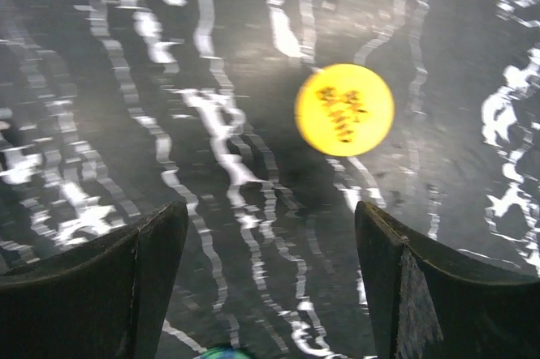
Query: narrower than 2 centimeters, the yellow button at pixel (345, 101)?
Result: no
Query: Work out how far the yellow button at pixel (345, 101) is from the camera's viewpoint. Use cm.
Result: 19.1
